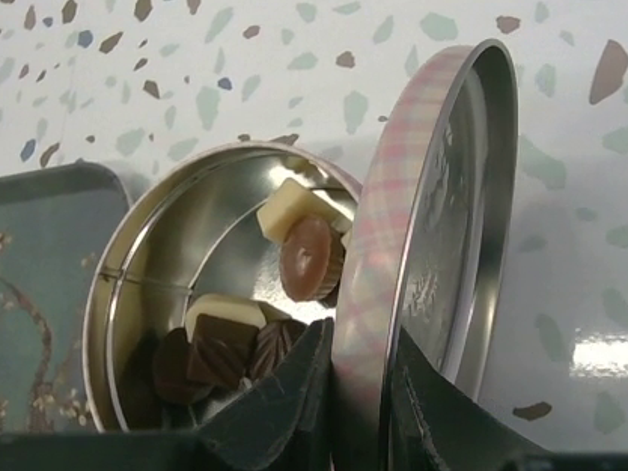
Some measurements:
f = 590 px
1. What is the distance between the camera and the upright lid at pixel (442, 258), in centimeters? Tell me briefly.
In this image, the depth of the upright lid at pixel (442, 258) is roughly 19.1 cm.
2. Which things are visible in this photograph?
A round tin, its lid, chocolates, a grey-green tray, black gripper fingers and a speckled surface.
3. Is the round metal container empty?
No, there are chocolates inside it.
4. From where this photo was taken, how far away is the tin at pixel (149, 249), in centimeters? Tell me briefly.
The camera is separated from the tin at pixel (149, 249) by 26.0 cm.
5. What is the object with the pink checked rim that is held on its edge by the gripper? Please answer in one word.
Lid
